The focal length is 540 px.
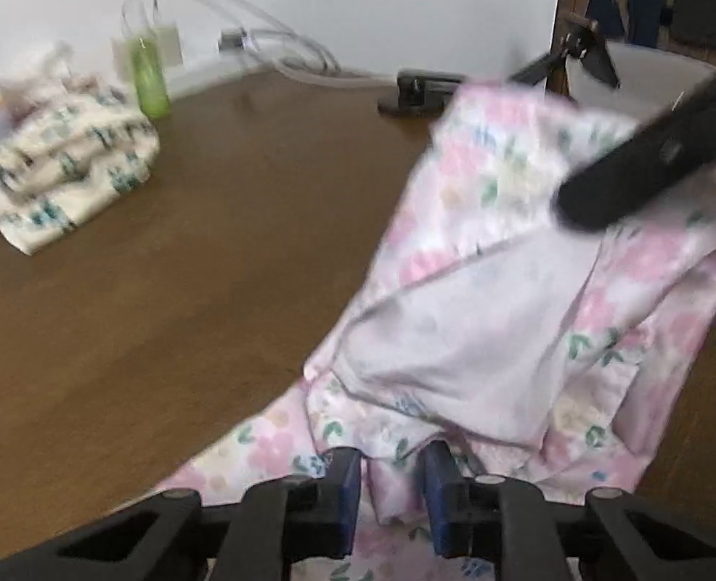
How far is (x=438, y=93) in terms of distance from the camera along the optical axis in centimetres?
45.3

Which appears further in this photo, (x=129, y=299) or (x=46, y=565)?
(x=129, y=299)

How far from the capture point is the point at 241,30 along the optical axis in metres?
0.600

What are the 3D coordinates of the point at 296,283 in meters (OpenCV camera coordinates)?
(-0.030, -0.004, 0.263)

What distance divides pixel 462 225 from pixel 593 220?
3.8 centimetres

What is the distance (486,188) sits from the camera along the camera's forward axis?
6.16 inches

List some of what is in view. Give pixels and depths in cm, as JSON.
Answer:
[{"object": "brown table", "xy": [102, 313], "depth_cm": 25.9}, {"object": "pink floral garment", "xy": [509, 313], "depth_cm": 14.5}]

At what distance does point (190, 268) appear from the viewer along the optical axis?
283 millimetres

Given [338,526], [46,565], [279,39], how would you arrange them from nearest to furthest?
1. [46,565]
2. [338,526]
3. [279,39]

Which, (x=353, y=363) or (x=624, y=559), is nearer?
(x=624, y=559)

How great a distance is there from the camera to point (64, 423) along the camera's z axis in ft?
0.659

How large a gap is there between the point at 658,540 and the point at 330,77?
0.562 m

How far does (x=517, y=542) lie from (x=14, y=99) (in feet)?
1.930

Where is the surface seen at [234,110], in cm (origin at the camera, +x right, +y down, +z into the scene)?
(-12.2, -17.7, 49.8)

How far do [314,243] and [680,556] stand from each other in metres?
0.245

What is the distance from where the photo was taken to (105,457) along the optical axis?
0.186 meters

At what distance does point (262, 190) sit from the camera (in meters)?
0.348

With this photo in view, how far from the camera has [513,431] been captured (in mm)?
139
